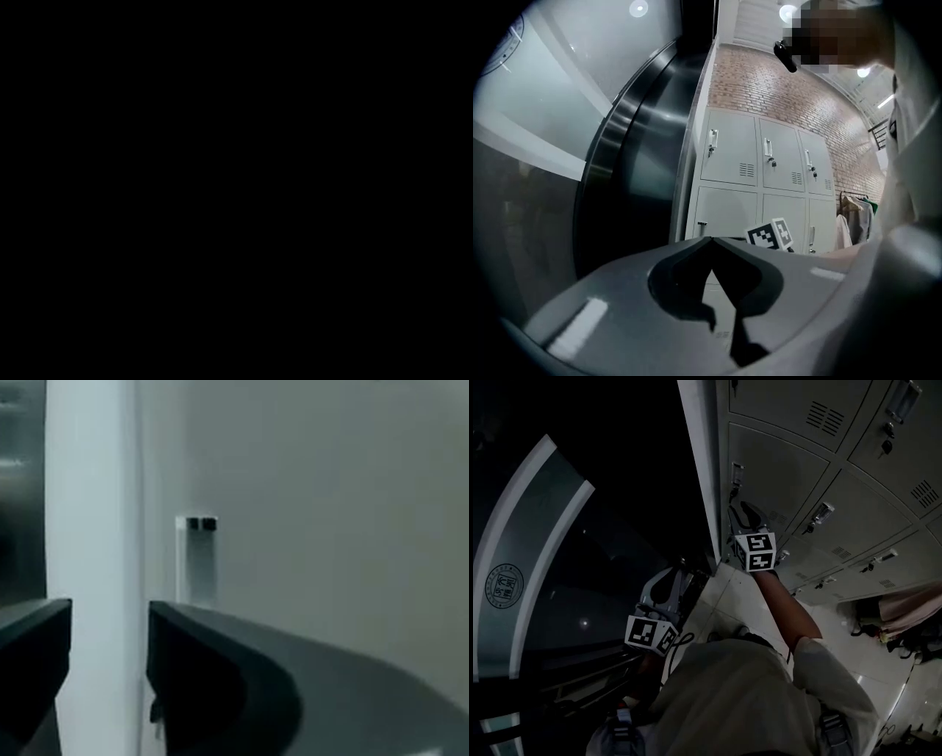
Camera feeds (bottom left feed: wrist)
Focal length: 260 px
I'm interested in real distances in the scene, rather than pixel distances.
- the point at (90, 444) → the point at (307, 389) length: 19.8 cm.
- far object the point at (83, 462) vs the point at (323, 382): The point at (83, 462).
- the point at (90, 444) observed depth: 20.4 cm.
- Distance (the point at (326, 406), the point at (323, 382)): 1.7 cm.
- depth reading for the point at (206, 515): 23.7 cm.
- spatial distance the point at (209, 510) to the point at (206, 515): 0.6 cm.
